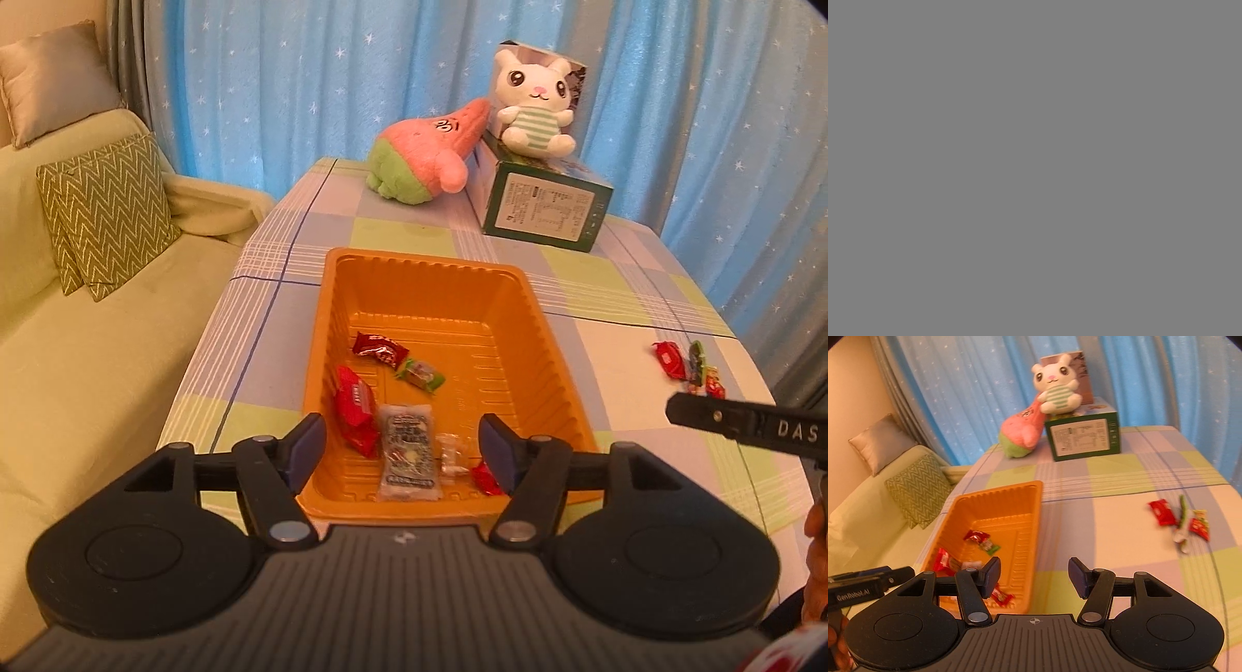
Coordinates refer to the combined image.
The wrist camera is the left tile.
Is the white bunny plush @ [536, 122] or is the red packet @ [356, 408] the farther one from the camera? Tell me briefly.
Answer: I'd go with the white bunny plush.
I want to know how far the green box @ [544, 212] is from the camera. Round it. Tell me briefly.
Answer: Depth: 56 cm.
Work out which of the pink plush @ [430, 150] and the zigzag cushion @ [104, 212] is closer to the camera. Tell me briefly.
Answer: I'd say the pink plush.
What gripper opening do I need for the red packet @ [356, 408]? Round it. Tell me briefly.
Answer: Somewhere near 3 cm.
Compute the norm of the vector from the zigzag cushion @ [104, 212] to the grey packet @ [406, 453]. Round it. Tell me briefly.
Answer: I'd say 102 cm.
